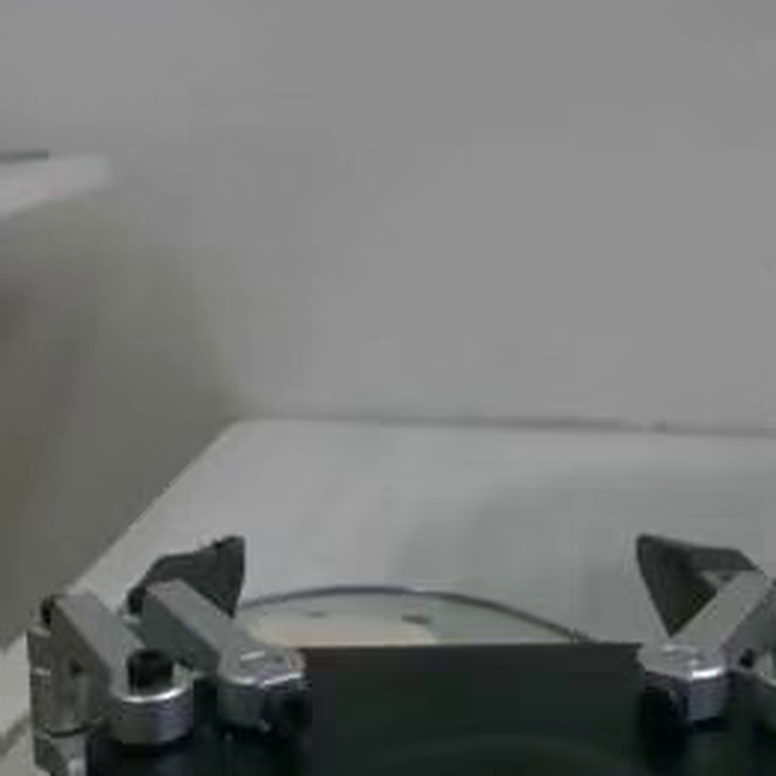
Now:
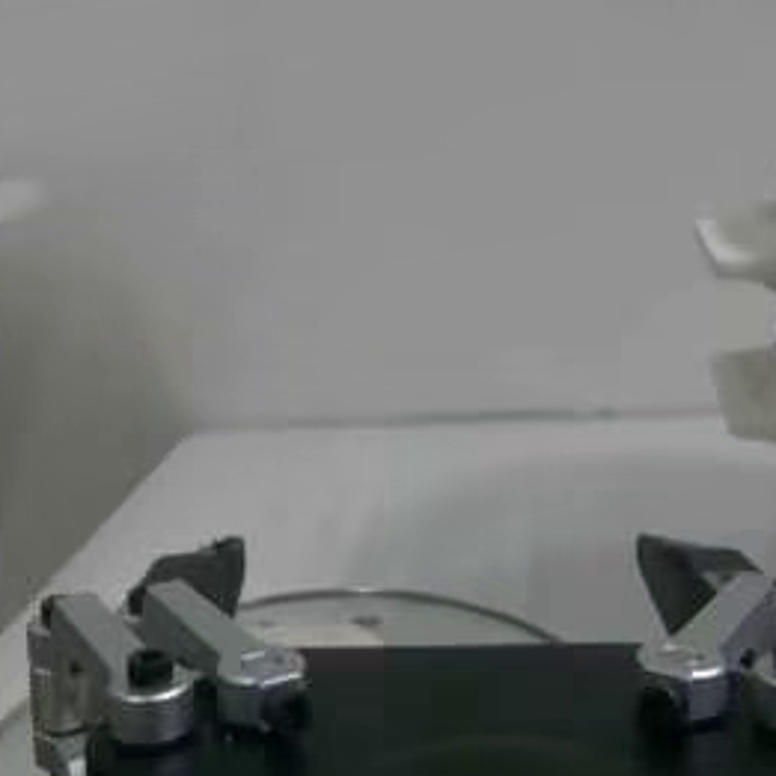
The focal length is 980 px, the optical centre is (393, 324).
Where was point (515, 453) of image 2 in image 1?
[565, 459]
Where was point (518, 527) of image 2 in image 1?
[567, 535]
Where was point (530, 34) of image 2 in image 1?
[609, 37]
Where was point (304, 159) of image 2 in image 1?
[371, 150]
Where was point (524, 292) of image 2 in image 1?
[584, 298]
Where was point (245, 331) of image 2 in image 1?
[300, 319]
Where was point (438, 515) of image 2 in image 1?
[486, 517]
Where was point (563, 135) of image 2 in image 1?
[635, 142]
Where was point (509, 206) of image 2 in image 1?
[575, 210]
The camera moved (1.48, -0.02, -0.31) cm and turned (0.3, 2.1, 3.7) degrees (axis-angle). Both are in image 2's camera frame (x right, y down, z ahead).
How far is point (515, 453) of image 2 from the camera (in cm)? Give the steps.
In image 1: (565, 459)
Lens distortion: small
With the camera's turn undone = (565, 459) rotated by (-0.3, -2.1, -3.7) degrees = (537, 453)
Parallax in x = 537 - 515 = 22 px
Pixels from centre = 537 - 393 = 144 px
Depth = (focal length × move right - pixels from centre × move ahead) / parallax = (980 × 1.48 - 144 × (-0.31)) / 22 = (1450.4 - (-44.64)) / 22 = 1495.04 / 22 = 68.0 cm
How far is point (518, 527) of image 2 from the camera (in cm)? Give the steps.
In image 1: (567, 535)
Lens distortion: small
With the camera's turn undone = (567, 535) rotated by (-0.3, -2.1, -3.7) degrees = (544, 529)
Parallax in x = 544 - 518 = 26 px
Pixels from centre = 544 - 393 = 151 px
Depth = (focal length × move right - pixels from centre × move ahead) / parallax = (980 × 1.48 - 151 × (-0.31)) / 26 = (1450.4 - (-46.81)) / 26 = 1497.21 / 26 = 57.6 cm
